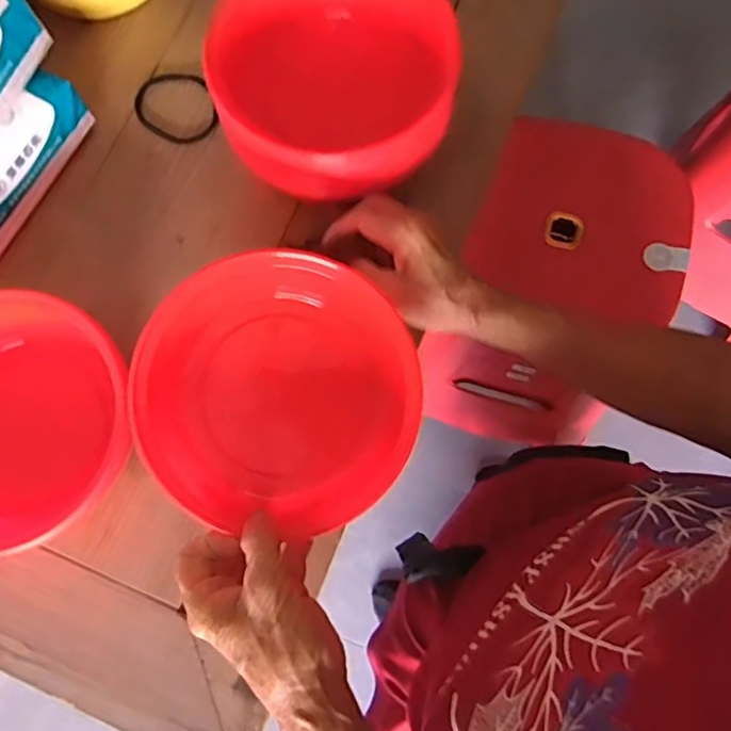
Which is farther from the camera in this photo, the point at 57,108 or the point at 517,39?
the point at 517,39

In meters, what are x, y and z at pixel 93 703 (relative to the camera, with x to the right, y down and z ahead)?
(-0.181, 0.225, 0.429)

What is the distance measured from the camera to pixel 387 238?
438 mm

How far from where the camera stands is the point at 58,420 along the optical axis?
1.543 ft

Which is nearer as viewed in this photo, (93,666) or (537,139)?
(93,666)

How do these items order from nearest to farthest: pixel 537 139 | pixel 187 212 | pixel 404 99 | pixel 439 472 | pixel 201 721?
pixel 201 721 → pixel 404 99 → pixel 187 212 → pixel 537 139 → pixel 439 472

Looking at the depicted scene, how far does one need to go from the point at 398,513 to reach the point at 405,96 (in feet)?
3.213

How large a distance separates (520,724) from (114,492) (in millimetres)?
319

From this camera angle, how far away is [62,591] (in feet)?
1.467

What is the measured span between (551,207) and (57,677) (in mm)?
656

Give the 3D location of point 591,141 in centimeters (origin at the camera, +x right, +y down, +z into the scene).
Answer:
(26.4, -26.1, 75.0)

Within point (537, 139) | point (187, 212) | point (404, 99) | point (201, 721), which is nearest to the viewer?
point (201, 721)

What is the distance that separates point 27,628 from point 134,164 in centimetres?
36.0

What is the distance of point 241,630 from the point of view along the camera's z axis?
0.339 meters

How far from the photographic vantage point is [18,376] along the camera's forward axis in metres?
0.459

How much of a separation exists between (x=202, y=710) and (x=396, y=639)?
0.143 m

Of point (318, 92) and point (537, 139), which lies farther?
point (537, 139)

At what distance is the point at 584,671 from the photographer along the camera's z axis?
0.280 m

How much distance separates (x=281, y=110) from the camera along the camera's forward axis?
466mm

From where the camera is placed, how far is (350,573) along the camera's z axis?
1239 mm

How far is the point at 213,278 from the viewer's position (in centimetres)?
42.4

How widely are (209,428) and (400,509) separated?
0.950 metres

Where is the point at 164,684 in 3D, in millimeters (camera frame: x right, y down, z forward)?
(-134, 212, 429)
